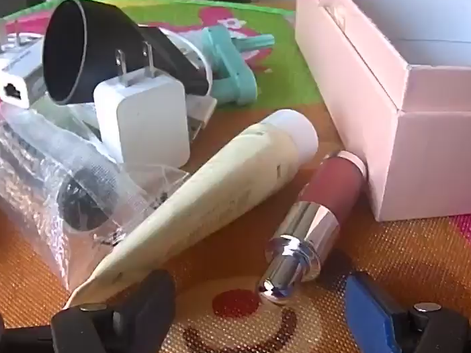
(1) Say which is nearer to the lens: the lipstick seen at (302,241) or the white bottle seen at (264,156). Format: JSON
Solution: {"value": "lipstick"}
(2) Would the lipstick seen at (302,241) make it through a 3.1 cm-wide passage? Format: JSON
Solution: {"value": true}
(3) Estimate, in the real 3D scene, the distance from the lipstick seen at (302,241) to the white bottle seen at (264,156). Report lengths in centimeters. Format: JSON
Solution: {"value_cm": 4.1}
